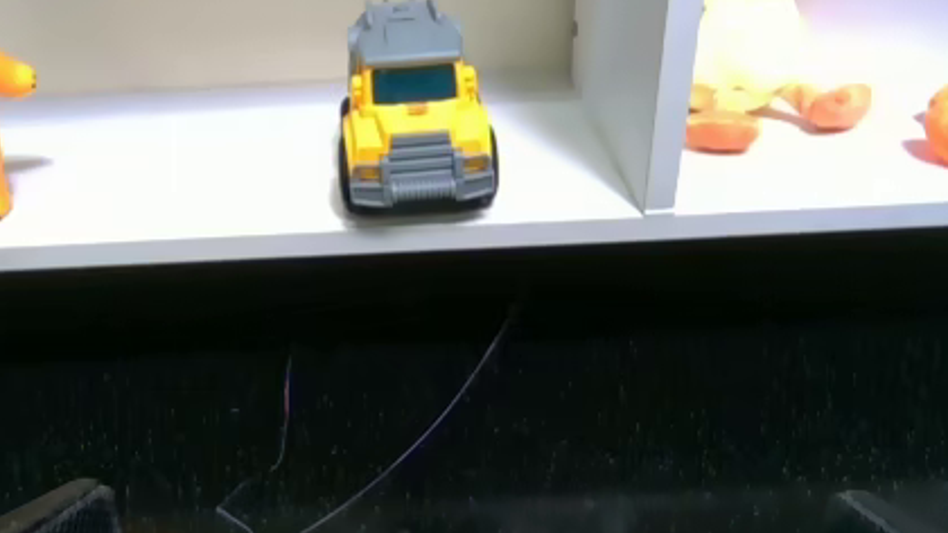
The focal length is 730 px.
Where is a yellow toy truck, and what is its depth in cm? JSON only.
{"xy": [420, 141], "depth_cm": 27.1}
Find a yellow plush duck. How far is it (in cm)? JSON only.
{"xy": [750, 62], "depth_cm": 34.4}
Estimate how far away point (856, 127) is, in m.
0.350
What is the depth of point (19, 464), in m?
0.329
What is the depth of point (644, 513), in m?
0.289
